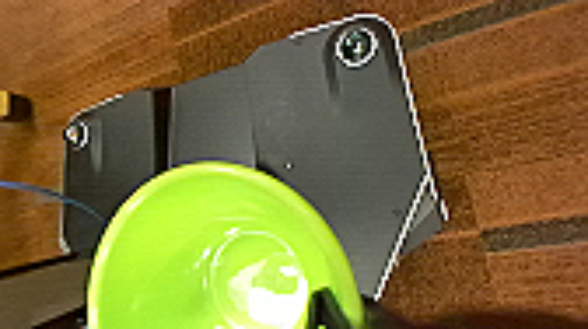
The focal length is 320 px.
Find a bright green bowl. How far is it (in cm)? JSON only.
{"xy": [218, 253], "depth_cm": 17.3}
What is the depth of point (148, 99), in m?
0.576
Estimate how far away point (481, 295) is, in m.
0.613
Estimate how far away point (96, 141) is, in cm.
60.3
